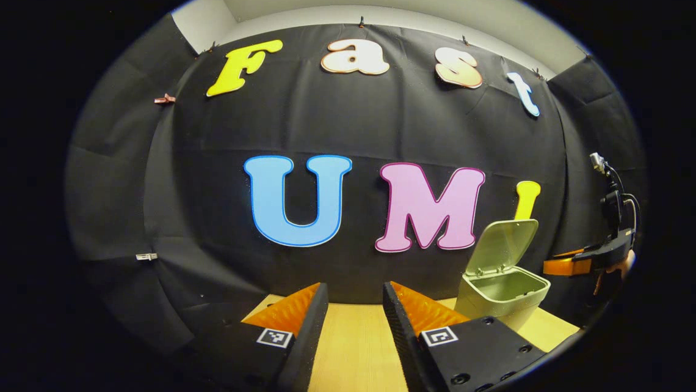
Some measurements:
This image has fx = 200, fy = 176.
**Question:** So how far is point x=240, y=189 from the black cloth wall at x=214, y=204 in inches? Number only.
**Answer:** 5.2

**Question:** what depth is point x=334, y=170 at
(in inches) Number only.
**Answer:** 21.7

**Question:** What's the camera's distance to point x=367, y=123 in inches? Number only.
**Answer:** 21.5

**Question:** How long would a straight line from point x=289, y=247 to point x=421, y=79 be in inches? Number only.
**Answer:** 30.8

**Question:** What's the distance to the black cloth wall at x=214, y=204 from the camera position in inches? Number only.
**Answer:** 22.1

